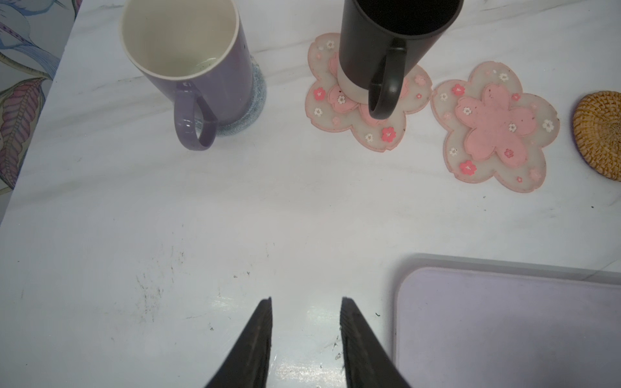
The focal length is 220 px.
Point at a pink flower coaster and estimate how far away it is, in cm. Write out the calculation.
Pixel: (501, 123)
Opposite edges: (434, 113), (556, 136)
Size in pixels = √((556 - 434)² + (136 - 113)²) = 124 px
Real size ≈ 14.8 cm
Depth = focal length · real size / size in pixels = 220 · 14.8 / 124 = 26.3 cm
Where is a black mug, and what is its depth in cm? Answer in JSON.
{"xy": [404, 38], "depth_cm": 15.0}
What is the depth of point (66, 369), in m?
0.200
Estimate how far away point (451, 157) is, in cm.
24.7
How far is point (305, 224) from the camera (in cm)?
22.9
